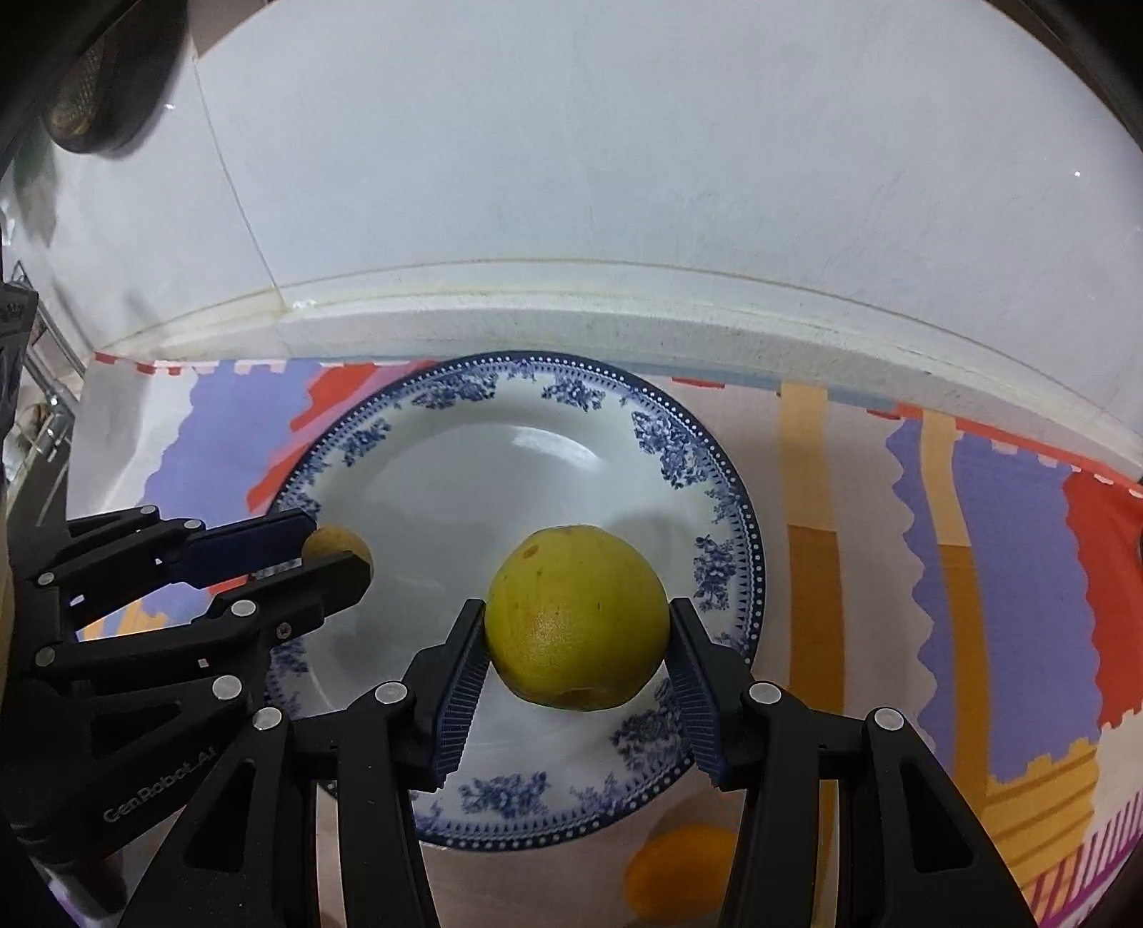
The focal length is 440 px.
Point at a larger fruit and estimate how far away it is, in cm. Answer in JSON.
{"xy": [579, 617], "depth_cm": 9.8}
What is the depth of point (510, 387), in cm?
21.4
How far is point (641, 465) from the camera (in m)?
0.186
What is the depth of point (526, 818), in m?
0.110
